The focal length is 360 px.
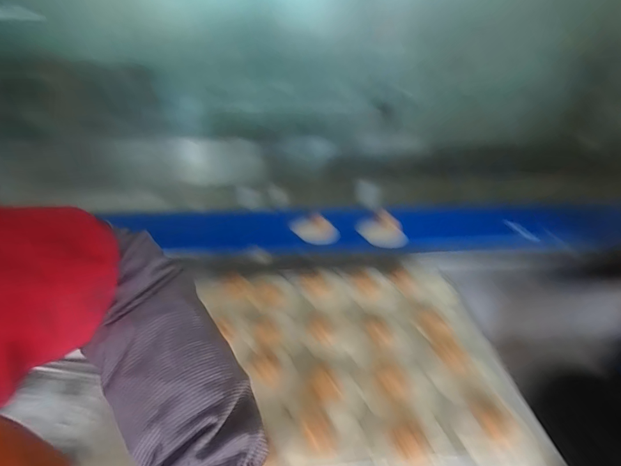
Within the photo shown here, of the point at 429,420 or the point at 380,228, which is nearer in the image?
the point at 429,420

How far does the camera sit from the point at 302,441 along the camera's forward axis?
0.465 metres

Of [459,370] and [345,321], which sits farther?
[345,321]

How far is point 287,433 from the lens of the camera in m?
0.472

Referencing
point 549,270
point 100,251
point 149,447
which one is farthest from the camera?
point 549,270

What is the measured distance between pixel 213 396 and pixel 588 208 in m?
1.399

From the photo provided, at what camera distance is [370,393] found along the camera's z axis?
52.2 centimetres

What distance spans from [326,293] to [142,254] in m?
0.451

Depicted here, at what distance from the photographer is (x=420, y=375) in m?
0.544

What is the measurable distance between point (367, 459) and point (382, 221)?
62.8 centimetres

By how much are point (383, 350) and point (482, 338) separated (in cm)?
18.4

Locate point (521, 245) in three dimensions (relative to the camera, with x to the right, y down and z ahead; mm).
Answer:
(553, 34, 943)

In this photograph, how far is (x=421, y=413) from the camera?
50.1 cm

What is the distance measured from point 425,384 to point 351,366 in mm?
111

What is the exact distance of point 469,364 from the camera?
0.545m

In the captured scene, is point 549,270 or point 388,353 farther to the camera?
point 549,270

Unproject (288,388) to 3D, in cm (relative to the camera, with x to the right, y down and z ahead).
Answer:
(-3.1, 22.3, 51.9)

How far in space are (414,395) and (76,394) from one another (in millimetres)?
1540

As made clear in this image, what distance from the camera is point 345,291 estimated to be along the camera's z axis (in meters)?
0.718

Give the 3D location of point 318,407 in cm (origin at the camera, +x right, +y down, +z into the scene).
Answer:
(1.1, 23.7, 49.2)

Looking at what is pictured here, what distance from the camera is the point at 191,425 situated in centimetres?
24.3

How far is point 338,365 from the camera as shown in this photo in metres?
0.565

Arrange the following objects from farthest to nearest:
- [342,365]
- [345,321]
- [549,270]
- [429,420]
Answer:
[549,270]
[345,321]
[342,365]
[429,420]
